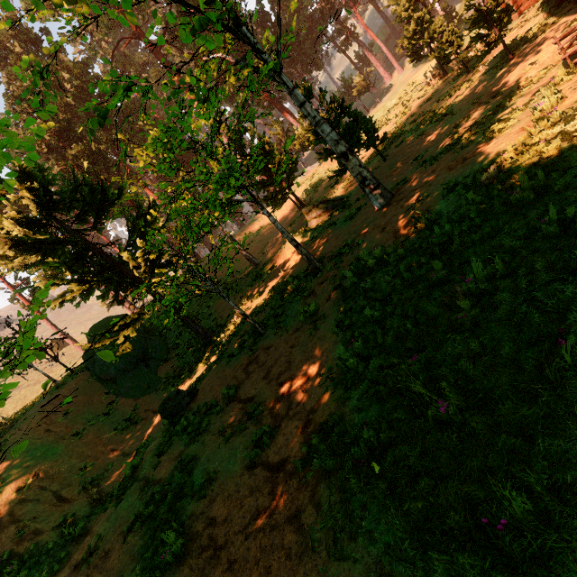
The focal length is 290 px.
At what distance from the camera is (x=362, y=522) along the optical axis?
3.27 meters

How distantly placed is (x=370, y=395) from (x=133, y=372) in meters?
16.0

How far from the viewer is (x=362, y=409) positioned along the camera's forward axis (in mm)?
4754

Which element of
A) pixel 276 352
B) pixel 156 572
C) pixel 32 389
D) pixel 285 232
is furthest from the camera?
pixel 32 389

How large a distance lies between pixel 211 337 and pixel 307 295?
8207 millimetres

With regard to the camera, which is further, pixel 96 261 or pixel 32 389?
pixel 32 389

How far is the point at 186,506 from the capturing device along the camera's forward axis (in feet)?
19.8

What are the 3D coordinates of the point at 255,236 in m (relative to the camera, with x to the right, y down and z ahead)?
(-3.84, -6.05, 33.66)

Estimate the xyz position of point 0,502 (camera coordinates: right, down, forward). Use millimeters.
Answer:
(-10530, 7828, 10547)

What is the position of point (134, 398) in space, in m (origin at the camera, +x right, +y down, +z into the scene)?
(-8.30, 5.97, 15.59)

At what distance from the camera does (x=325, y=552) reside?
10.8 ft

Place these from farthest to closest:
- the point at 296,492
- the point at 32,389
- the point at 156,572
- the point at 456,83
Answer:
1. the point at 32,389
2. the point at 456,83
3. the point at 156,572
4. the point at 296,492

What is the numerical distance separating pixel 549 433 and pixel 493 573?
1.25 meters

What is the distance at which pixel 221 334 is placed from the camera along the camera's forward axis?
15.7 m

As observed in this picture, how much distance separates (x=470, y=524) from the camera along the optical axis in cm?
249

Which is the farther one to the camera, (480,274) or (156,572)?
(156,572)

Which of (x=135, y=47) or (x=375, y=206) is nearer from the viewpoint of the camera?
(x=375, y=206)

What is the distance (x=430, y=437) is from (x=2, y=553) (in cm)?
1359

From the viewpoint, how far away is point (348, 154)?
34.8 ft

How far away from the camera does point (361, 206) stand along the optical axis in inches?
535

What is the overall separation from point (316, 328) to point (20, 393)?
1674 inches

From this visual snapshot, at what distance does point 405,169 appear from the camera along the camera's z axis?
1389 cm

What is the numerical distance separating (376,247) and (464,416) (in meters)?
6.50
